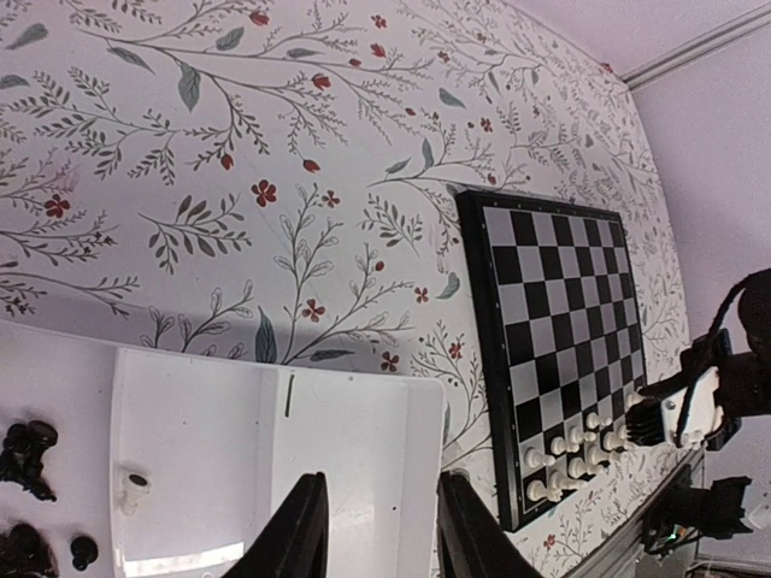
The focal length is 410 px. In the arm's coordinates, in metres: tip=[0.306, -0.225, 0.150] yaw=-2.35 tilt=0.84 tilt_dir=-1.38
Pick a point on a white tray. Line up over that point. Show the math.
White tray: pixel (351, 422)
Going straight down, the gripper lands at: (247, 423)
Gap right in the picture ≈ 0.064 m
Gap up in the picture ≈ 0.000 m
Picture right, in the arm's axes = (cos(yaw), sin(yaw)) = (cos(-2.35), sin(-2.35)) = (-0.703, -0.711)
Picture up, in the arm's axes = (-sin(yaw), cos(yaw)) = (0.711, -0.703)
Move = gap right · picture right + gap up · picture up = 0.064 · (-0.703, -0.711) + 0.000 · (0.711, -0.703) = (-0.045, -0.046) m
New position = tip + move = (0.306, -0.225) + (-0.045, -0.046) = (0.261, -0.271) m
Distance to move = √((-0.045)² + (-0.046)²) = 0.064 m
Lined up already (within 0.02 m)? 0.064 ≥ 0.02, so no
